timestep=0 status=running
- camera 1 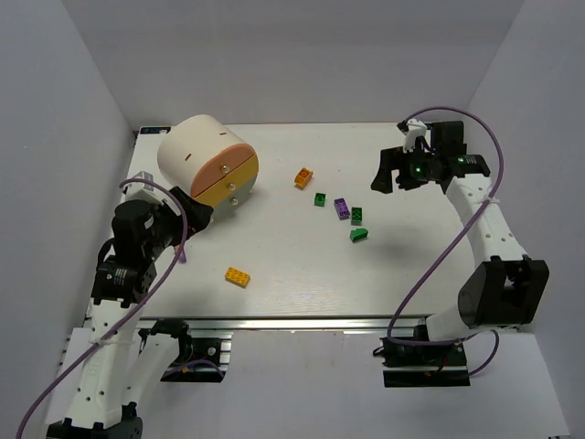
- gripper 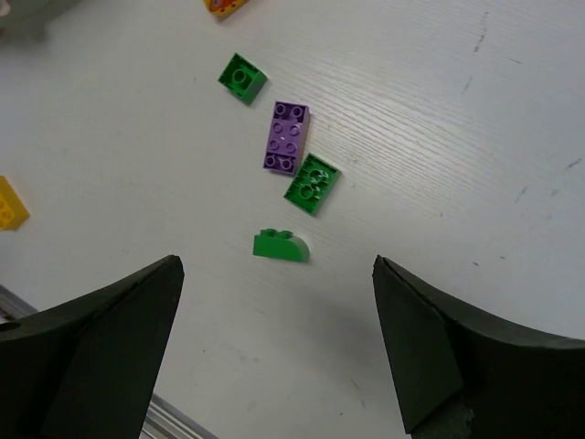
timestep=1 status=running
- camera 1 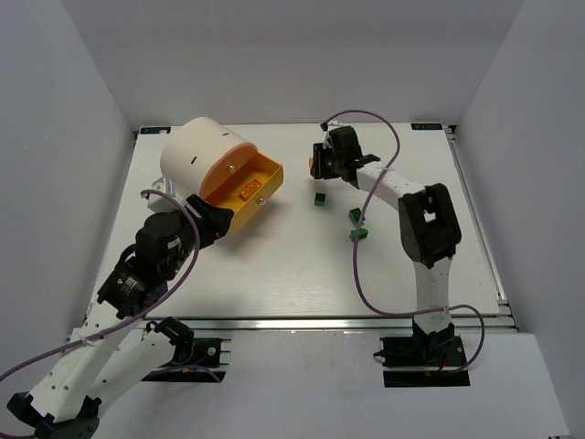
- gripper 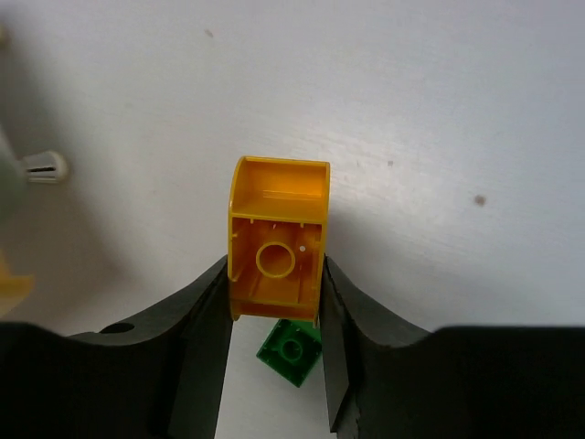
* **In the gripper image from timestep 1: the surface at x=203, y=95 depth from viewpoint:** 238mm
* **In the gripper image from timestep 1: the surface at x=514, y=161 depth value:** 197mm
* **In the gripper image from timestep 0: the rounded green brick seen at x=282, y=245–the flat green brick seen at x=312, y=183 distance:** 62mm
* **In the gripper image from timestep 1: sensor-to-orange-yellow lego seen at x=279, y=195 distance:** 138mm
